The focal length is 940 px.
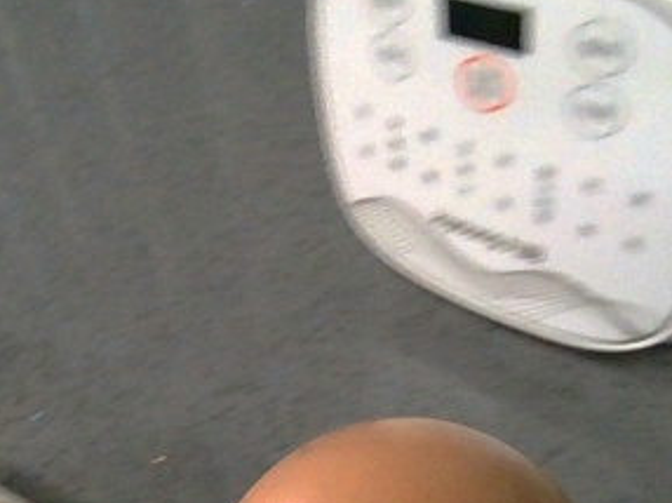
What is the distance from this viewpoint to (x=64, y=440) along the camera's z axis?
365 millimetres

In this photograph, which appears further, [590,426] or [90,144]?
[90,144]

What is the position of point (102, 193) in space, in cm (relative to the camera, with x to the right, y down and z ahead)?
(-12.6, -3.0, 50.6)

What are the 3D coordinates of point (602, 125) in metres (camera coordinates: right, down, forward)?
(0.076, -0.035, 0.274)

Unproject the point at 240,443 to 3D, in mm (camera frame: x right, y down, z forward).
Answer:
(-36, 73, 348)

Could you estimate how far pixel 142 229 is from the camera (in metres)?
0.473

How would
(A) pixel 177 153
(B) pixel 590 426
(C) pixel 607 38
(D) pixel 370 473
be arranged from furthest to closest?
(A) pixel 177 153, (B) pixel 590 426, (C) pixel 607 38, (D) pixel 370 473

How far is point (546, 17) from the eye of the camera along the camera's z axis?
0.267 metres

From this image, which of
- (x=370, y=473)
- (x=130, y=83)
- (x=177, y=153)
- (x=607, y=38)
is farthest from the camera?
(x=130, y=83)

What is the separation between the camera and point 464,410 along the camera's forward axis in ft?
1.124

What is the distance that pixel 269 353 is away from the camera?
385 mm

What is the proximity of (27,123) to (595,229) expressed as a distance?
403mm

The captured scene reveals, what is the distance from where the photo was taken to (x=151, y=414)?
36.7cm

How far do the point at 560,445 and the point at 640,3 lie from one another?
150 mm

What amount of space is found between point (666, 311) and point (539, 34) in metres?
0.096

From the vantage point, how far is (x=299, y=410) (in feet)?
1.169

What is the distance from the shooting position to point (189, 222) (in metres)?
0.470

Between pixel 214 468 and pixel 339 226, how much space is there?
0.149 meters

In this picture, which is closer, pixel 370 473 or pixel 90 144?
pixel 370 473

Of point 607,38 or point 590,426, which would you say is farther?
point 590,426

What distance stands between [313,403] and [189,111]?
259 millimetres

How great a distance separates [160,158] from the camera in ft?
1.722

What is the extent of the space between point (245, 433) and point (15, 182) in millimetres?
256
